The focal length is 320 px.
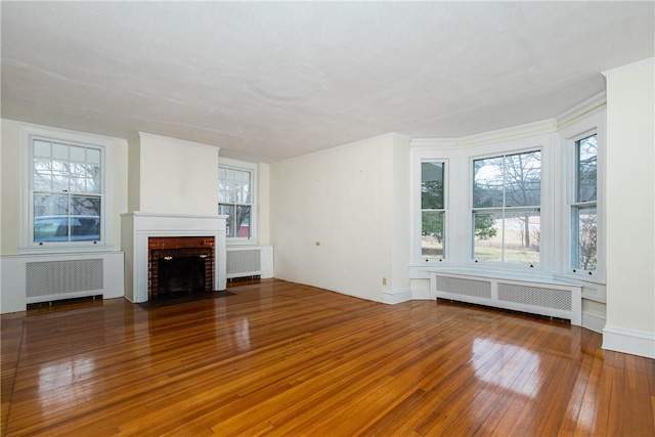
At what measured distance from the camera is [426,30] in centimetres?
236

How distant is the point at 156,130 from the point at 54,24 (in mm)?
2546

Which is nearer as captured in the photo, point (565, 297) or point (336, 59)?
point (336, 59)

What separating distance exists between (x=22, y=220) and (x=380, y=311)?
525cm

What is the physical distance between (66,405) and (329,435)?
1758 millimetres

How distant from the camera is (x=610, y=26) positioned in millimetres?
2316

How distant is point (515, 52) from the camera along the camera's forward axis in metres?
2.67

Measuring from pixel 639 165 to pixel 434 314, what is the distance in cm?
265

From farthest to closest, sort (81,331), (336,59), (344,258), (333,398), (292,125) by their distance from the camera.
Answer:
(344,258), (292,125), (81,331), (336,59), (333,398)

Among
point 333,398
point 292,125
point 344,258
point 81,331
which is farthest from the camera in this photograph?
point 344,258

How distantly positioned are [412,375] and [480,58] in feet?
8.97

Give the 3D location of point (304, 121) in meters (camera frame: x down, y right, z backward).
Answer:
(-1.34, -0.32, -4.36)

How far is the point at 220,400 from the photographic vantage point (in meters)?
2.15

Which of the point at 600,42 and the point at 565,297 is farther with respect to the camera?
the point at 565,297

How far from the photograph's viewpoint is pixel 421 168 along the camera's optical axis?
5.33 metres

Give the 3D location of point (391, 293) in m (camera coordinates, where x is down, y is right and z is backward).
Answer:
(1.14, 0.98, -4.84)

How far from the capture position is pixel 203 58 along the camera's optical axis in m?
2.75

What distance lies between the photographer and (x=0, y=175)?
14.3 ft

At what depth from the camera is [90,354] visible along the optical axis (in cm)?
290

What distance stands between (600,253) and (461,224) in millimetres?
1880

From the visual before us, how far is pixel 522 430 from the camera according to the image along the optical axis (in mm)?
1846

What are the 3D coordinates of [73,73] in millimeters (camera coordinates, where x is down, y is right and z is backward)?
(-1387, -2428, -3021)

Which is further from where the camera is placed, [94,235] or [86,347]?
[94,235]
